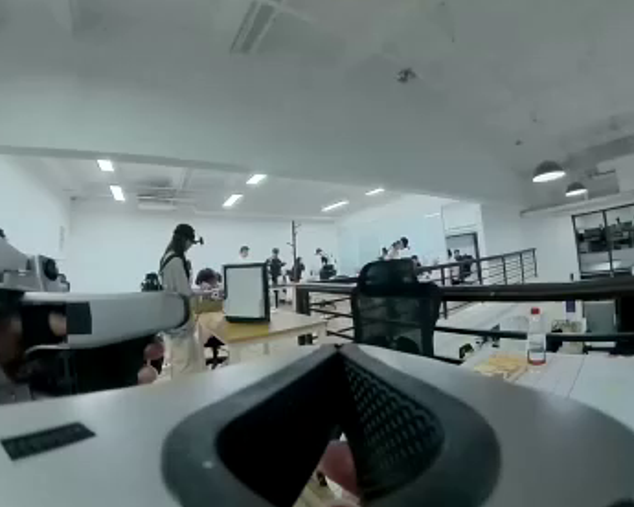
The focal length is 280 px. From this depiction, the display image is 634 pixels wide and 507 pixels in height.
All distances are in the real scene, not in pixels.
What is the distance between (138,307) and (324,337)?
6.990 feet

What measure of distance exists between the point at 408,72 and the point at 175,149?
223.5 cm

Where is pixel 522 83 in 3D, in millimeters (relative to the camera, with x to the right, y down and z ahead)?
(2855, -2286, 2740)

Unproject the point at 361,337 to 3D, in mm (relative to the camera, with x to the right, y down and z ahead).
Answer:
(237, 467, 1506)

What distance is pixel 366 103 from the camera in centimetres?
315.9

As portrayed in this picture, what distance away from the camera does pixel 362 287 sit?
1528mm

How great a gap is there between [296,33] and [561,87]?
379.9cm

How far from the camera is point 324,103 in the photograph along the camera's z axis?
2881mm

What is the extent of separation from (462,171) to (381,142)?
1.943 metres

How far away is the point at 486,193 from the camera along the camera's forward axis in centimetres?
471.3

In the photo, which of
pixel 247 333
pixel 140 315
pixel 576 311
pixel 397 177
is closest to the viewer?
pixel 140 315

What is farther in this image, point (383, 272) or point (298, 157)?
point (298, 157)

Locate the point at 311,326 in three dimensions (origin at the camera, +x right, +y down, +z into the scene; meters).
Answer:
(-0.045, 0.548, 2.081)

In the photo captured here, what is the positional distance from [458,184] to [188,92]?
165.44 inches

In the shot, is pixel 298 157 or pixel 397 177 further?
pixel 397 177

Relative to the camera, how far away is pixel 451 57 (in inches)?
99.67

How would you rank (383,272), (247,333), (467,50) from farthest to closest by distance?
(467,50) → (247,333) → (383,272)

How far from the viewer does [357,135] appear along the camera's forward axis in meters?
3.141

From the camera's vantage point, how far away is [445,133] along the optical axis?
3.926 m

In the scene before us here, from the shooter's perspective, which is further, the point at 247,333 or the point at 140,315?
the point at 247,333

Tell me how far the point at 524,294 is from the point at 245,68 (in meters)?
3.023

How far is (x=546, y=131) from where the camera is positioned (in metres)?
3.764

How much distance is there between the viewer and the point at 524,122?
359.8 centimetres
